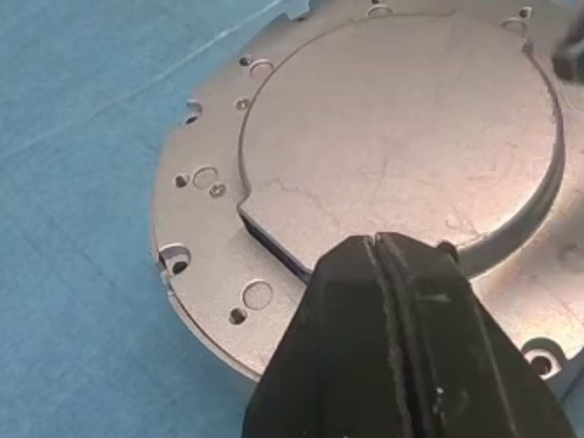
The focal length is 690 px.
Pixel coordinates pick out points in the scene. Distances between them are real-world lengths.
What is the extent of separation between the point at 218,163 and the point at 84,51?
134mm

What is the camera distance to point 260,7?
0.791 ft

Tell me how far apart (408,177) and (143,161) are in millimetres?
110

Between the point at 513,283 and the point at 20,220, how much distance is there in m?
0.14

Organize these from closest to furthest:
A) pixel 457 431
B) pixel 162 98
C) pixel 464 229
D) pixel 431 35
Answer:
pixel 457 431 → pixel 464 229 → pixel 431 35 → pixel 162 98

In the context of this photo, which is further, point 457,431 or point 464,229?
point 464,229

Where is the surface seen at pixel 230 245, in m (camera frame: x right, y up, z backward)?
(-0.011, -0.005, -0.123)

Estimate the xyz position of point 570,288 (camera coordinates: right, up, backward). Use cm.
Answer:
(4.5, -1.1, -11.0)

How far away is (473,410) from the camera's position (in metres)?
0.06

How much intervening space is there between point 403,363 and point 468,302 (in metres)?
0.01

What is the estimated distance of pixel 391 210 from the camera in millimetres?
115

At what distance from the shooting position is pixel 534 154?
117mm

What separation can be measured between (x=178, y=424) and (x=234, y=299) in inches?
2.04

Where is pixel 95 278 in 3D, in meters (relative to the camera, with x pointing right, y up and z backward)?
(-0.052, -0.016, -0.183)

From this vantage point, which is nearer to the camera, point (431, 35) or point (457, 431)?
point (457, 431)

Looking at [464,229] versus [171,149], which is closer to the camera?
[464,229]

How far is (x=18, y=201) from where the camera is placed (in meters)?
0.20

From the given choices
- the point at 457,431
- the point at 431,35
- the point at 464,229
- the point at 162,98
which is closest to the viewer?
the point at 457,431

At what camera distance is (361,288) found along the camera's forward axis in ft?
0.27

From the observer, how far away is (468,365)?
6.5 centimetres

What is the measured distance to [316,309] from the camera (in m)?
0.08

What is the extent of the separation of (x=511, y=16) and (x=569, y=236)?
0.05 m

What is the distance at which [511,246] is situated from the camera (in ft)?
0.37
